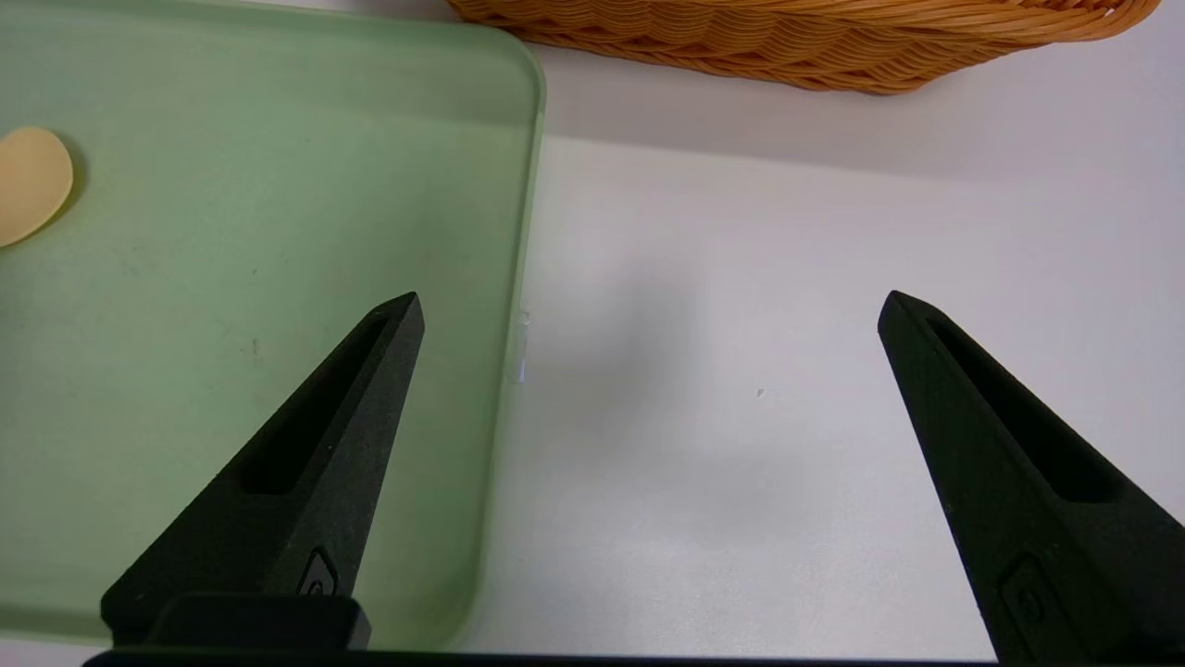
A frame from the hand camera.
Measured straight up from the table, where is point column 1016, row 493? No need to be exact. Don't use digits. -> One hundred seventy-four millimetres.
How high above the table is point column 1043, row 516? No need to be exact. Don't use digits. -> One hundred seventy-nine millimetres.
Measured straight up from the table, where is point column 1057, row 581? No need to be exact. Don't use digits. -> One hundred eighty millimetres.
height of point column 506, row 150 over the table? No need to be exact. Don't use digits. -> Zero millimetres.
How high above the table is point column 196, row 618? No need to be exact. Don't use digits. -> One hundred eighty-eight millimetres.
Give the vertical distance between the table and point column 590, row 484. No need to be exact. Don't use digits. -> Zero millimetres.
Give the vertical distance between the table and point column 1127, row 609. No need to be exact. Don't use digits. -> One hundred eighty-eight millimetres.
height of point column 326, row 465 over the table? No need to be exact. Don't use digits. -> One hundred seventy millimetres.
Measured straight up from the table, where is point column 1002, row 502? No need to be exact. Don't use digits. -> One hundred seventy-one millimetres.
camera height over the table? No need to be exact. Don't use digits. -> Two hundred forty-nine millimetres.
